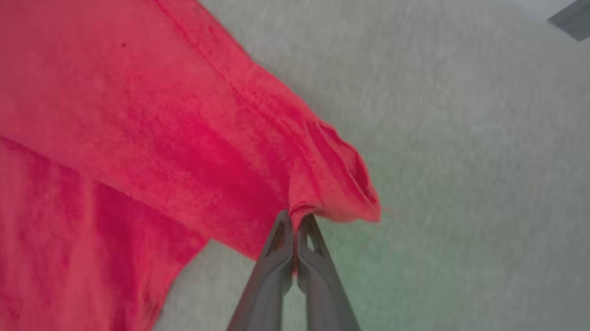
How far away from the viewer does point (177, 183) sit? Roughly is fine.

132 millimeters

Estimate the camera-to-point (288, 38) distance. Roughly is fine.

153 millimeters

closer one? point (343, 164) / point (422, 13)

point (343, 164)

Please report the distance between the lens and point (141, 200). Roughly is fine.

130 millimeters

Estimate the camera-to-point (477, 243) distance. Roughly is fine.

154 millimeters

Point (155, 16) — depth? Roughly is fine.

140 millimeters

